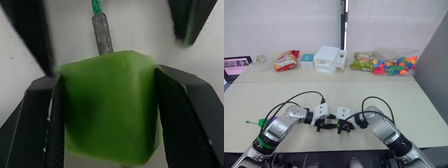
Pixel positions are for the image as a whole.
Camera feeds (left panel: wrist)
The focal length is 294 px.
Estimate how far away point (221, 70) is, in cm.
10.1
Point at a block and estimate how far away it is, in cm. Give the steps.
Position in the image: (110, 106)
Opposite edges: (106, 54), (116, 162)
Apparent size = √((116 − 106)² + (162 − 54)²) = 108 px
Actual size ≈ 3.0 cm
Depth = focal length × actual size / apparent size = 294 × 3.0 / 108 = 8.2 cm
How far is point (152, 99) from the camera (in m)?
0.09
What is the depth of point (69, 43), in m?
0.10
